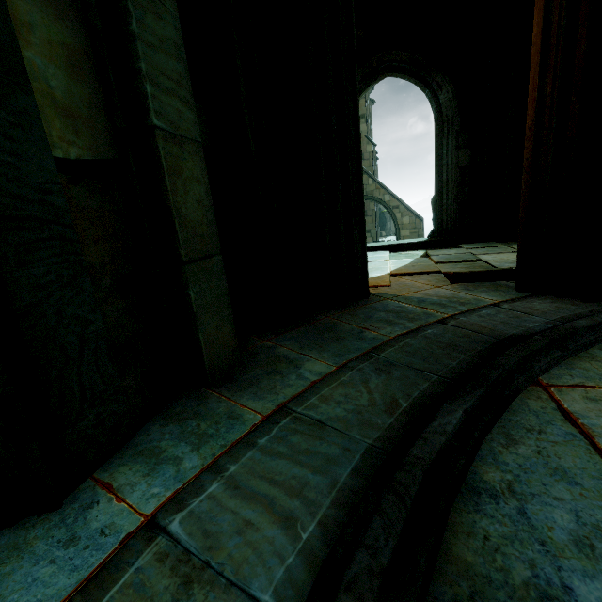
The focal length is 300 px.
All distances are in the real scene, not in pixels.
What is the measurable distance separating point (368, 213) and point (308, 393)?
31.3 meters

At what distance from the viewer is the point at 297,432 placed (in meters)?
1.63

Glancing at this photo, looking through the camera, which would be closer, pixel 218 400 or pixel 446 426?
pixel 446 426

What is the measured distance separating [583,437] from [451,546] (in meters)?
0.94

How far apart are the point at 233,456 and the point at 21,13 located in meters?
2.19

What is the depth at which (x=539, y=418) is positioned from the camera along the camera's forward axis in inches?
63.5

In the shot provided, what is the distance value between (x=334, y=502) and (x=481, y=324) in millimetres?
2239

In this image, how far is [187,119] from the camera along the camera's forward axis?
6.72ft

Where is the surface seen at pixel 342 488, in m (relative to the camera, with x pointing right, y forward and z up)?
(0.18, 1.26, -0.78)

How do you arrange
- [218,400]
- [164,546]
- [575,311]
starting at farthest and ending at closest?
[575,311]
[218,400]
[164,546]

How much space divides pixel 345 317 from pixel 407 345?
37.7 inches

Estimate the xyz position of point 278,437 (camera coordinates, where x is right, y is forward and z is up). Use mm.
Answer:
(-117, 1600, -727)

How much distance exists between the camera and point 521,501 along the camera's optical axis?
1.19m

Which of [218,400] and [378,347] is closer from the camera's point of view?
[218,400]

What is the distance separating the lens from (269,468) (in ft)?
4.61

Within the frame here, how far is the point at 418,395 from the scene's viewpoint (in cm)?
182

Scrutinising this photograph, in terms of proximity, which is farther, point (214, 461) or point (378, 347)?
point (378, 347)

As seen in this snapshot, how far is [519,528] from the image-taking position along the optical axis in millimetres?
1093

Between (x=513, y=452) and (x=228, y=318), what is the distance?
6.53ft

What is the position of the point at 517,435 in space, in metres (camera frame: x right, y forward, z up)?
(1.09, 1.52, -0.68)

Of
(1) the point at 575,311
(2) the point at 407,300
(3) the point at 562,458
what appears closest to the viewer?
(3) the point at 562,458

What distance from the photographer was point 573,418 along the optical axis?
1.58 metres

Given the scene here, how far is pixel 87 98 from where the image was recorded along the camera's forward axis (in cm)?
155
